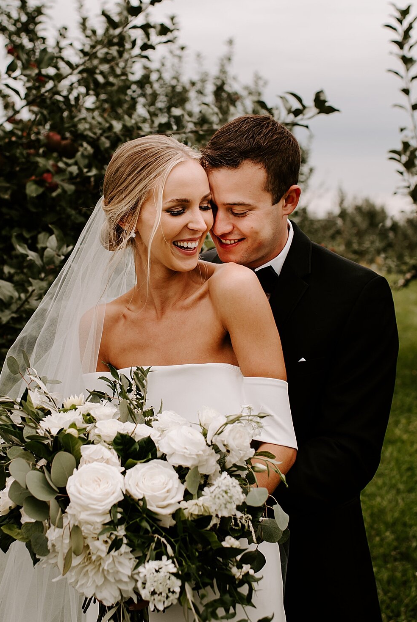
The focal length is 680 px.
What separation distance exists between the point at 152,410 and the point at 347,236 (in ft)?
30.6

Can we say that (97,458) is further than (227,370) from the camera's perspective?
No

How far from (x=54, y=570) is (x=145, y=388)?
806 millimetres

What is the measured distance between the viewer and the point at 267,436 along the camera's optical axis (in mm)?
2029

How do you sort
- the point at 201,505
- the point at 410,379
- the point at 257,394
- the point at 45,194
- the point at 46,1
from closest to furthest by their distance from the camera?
the point at 201,505
the point at 257,394
the point at 45,194
the point at 46,1
the point at 410,379

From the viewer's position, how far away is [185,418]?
2.12 meters

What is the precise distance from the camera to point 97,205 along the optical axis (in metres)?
2.62

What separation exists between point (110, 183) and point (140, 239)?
0.22 m

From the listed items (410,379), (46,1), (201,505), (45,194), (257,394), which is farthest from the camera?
(410,379)

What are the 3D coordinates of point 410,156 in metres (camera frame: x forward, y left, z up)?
(4.17, -1.24, 0.95)

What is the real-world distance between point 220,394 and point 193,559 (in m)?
0.59

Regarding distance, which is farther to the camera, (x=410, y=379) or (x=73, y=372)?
(x=410, y=379)

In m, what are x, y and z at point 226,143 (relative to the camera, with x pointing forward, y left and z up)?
(2.32, -0.06, 0.58)

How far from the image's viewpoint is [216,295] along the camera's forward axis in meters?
2.20

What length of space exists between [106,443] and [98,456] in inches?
2.9

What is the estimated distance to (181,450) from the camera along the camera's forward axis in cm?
165

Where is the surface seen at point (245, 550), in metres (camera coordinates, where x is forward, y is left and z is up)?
(1.78, -0.09, -0.60)

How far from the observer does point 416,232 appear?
537 inches

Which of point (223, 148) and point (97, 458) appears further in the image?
point (223, 148)

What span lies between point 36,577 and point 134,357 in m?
0.81

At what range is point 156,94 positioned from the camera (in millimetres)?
4275

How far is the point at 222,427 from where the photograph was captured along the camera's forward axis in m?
1.72

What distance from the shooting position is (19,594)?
234cm
